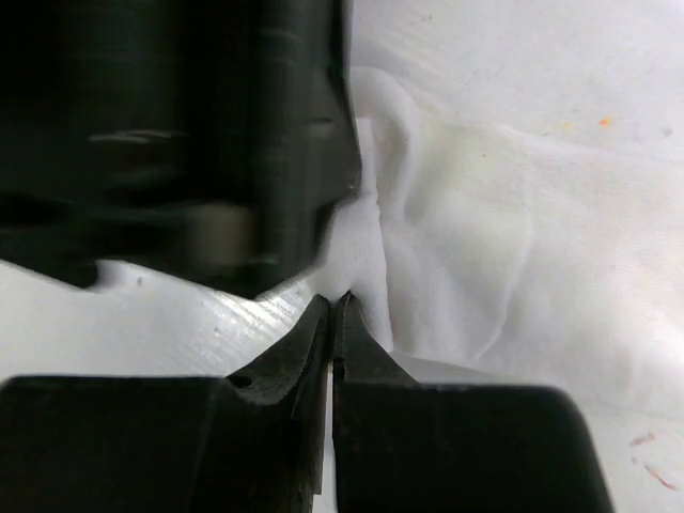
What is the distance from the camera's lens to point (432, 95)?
0.506 feet

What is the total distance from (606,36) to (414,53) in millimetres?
69

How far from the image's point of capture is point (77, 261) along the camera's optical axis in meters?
0.07

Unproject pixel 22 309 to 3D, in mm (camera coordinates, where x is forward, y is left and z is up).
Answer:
(166, 131, -22)

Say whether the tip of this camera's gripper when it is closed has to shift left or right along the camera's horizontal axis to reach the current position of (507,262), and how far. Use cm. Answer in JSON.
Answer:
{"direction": "right", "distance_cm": 6.3}

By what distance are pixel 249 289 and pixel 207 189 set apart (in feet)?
0.06

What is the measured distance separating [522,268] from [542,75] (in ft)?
0.23

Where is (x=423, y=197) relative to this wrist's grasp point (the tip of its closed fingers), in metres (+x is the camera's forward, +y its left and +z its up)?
(0.006, -0.032, 0.040)

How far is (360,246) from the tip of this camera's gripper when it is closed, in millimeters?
24

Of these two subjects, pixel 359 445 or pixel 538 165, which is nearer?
pixel 359 445

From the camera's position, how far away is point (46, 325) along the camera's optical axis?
0.543 feet

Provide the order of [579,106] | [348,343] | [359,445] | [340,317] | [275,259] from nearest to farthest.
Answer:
1. [359,445]
2. [275,259]
3. [348,343]
4. [340,317]
5. [579,106]

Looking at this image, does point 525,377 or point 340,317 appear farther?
point 525,377

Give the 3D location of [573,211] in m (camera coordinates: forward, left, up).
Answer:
(0.154, -0.082, 0.016)

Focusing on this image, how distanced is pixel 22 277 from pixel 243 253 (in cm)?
15.1

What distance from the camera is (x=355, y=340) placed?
10.0 cm

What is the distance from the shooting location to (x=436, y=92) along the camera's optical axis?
154 millimetres

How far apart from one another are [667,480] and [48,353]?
244 mm

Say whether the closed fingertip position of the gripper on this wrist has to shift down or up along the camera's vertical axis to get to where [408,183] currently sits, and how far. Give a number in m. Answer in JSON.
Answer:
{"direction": "up", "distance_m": 0.045}

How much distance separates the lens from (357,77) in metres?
0.15

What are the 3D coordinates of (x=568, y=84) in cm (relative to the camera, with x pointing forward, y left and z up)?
(15.2, -7.9, 6.2)

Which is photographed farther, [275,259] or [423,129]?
[423,129]

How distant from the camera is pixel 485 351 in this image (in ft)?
0.51

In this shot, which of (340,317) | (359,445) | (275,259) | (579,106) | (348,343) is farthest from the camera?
(579,106)

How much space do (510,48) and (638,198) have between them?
0.07m

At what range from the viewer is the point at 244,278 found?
0.07 meters

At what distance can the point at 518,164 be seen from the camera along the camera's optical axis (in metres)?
0.15
